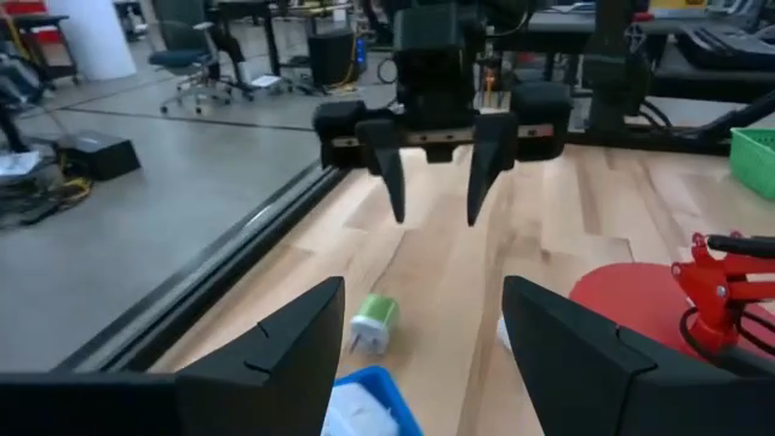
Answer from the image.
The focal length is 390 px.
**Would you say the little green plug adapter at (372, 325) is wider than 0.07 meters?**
no

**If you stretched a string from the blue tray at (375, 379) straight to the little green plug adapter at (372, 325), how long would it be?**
Straight line: 0.075 meters.

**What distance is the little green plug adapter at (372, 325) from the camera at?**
Maybe 0.280 meters.

